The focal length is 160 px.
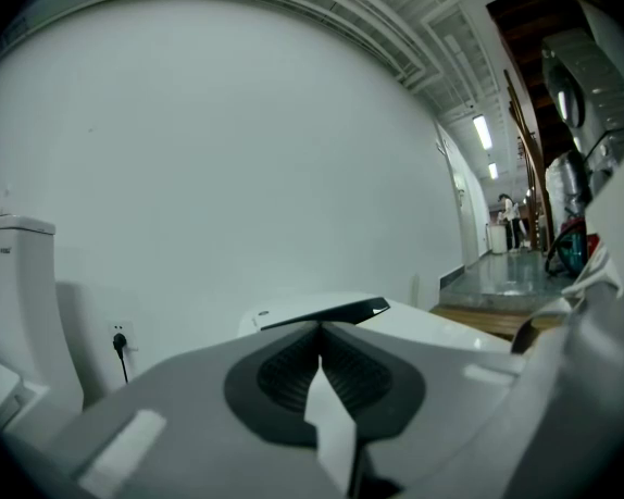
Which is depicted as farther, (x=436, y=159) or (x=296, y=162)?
(x=436, y=159)

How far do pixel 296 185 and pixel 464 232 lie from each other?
222.6 cm

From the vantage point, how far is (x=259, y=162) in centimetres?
47.3

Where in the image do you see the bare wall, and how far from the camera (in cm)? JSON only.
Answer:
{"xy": [237, 126], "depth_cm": 43.9}

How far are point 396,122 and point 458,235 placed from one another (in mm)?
1321

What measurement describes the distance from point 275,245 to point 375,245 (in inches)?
17.59

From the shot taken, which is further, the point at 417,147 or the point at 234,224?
the point at 417,147

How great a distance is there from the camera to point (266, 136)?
0.488 metres

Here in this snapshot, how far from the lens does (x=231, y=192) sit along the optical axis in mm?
430

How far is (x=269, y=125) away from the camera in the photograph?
0.493m

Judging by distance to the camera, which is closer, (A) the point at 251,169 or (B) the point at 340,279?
(A) the point at 251,169

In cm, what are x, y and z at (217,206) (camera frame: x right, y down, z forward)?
(-26.2, -11.9, 41.2)

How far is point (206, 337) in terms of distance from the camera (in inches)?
14.84

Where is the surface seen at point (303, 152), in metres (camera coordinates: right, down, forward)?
(-0.032, -0.361, 0.554)

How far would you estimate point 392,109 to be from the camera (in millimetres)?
979

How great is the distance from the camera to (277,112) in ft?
1.678

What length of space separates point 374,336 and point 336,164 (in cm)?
68.0

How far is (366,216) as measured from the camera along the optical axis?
27.02 inches
